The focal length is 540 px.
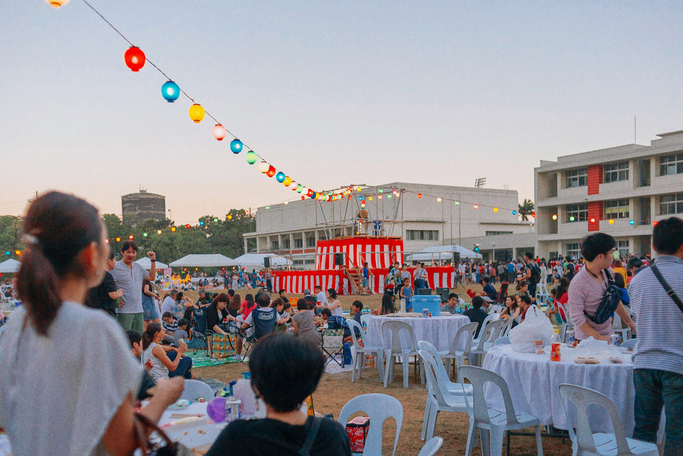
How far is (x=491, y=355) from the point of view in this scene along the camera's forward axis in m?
4.66

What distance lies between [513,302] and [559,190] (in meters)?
33.4

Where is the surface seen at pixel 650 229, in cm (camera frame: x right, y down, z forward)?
(1961, 12, 3409)

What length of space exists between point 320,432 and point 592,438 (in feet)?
7.74

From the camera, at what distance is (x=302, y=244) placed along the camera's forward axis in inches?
2313

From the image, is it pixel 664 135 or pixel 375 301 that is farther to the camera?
pixel 664 135

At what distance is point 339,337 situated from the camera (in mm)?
9789

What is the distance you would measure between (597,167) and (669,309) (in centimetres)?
3887

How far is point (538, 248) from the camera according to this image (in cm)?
4156

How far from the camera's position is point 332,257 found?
25.2 metres

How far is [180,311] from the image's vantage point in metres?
13.2

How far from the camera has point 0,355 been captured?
4.43 ft

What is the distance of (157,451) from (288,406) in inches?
18.4

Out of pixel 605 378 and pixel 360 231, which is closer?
pixel 605 378

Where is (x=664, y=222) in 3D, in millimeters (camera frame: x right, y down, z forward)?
(1915, -33, 3189)

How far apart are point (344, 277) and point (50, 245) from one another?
23.6 metres

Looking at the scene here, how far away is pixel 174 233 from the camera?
64812 mm

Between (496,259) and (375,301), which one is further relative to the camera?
(496,259)

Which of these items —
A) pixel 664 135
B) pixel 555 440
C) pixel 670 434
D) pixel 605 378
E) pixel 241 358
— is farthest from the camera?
pixel 664 135

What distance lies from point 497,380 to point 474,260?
4828 cm

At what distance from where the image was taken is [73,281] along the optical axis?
1324 millimetres

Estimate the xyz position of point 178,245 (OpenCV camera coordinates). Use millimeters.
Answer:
(-18644, 1989, 61438)

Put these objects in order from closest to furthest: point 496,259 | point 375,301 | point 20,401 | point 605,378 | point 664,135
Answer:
point 20,401
point 605,378
point 375,301
point 664,135
point 496,259
